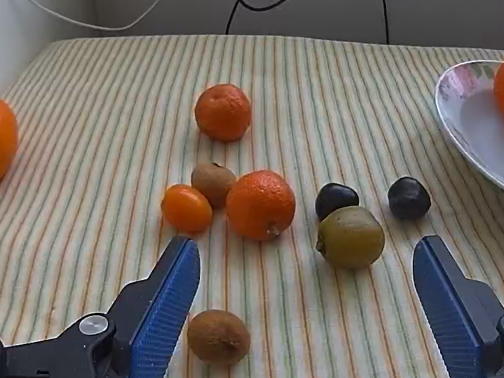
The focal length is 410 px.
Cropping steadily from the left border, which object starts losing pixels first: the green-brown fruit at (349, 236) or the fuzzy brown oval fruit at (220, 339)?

the fuzzy brown oval fruit

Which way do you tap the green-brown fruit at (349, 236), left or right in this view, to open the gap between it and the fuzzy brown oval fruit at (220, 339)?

right

